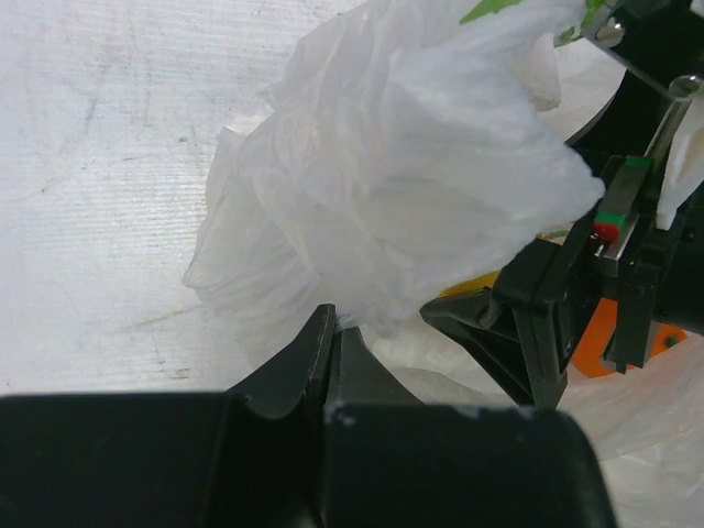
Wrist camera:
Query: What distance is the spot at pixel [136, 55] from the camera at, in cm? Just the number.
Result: 23.5
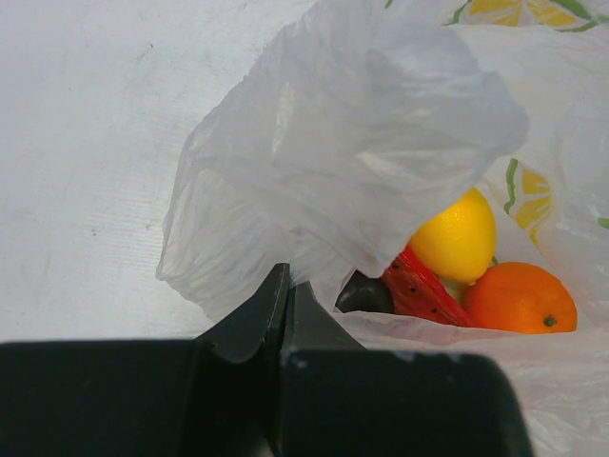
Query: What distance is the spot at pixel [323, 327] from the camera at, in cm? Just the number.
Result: 8.7
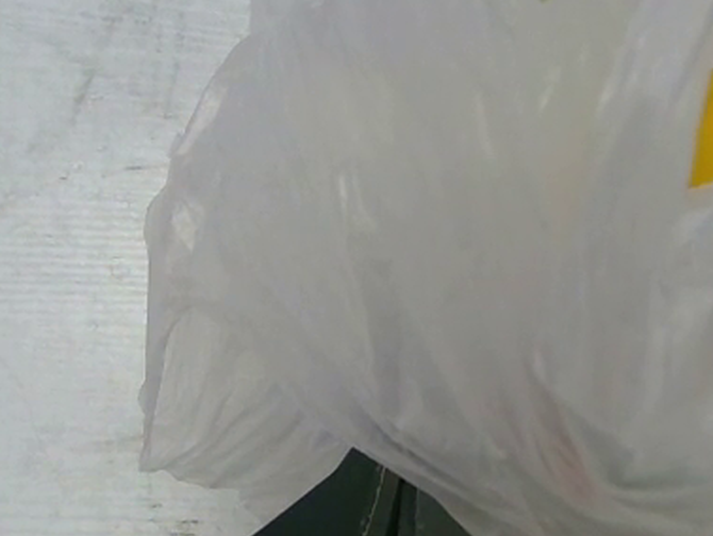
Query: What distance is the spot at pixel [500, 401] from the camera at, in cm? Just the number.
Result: 19.8
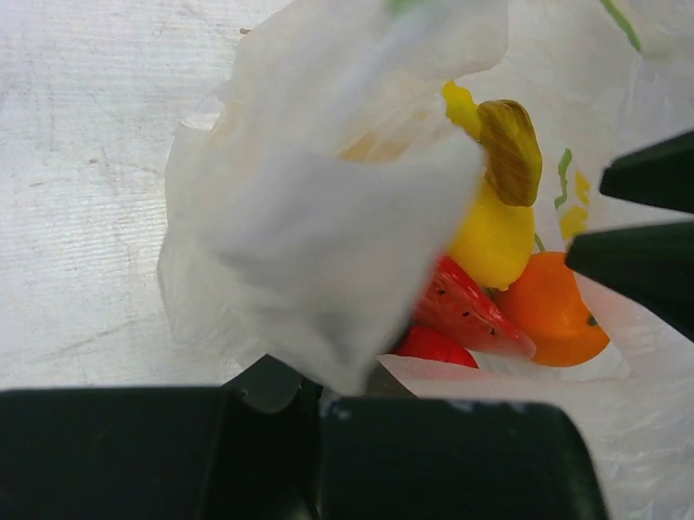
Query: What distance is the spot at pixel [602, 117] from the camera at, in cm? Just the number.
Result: 36.1
